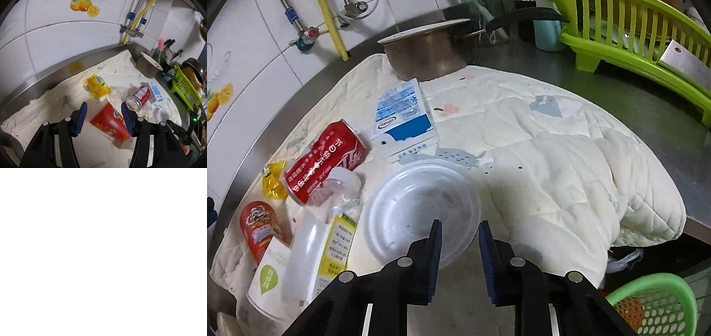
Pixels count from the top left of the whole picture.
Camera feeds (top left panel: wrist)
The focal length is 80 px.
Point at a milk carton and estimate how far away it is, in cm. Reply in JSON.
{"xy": [155, 92], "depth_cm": 31.4}
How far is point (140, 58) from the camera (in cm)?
43.8
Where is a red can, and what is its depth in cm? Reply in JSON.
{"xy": [141, 95], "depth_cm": 25.0}
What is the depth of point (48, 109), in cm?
18.7
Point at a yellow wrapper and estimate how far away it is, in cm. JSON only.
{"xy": [96, 86], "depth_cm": 25.0}
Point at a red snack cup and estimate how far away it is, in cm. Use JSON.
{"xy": [110, 124], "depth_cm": 16.5}
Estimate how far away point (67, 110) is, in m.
0.221
